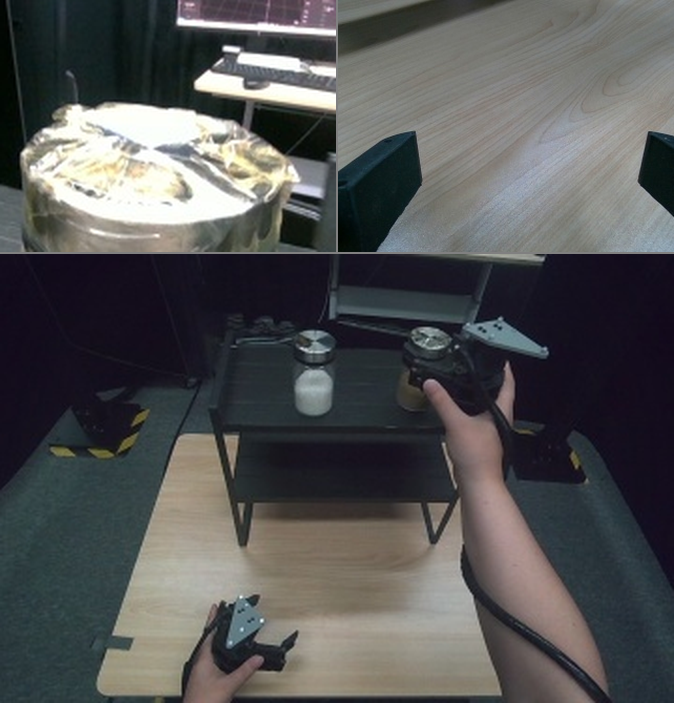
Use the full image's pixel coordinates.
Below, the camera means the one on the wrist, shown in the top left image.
Check whether pixel 304,27 lies at a greater depth than pixel 178,45. -> no
distance from camera to pixel 306,147? -> 1.95 meters
When you look at this photo, can you tell me which of the two, pixel 82,45 or pixel 122,36, is positioned farther away from the camera that took it? -> pixel 122,36
Tell me how far it is between pixel 224,69 and pixel 304,27. -> 0.36 meters
Pixel 244,96 — depth? -> 1.42 meters
Find the depth of pixel 224,69. -> 1.67 meters
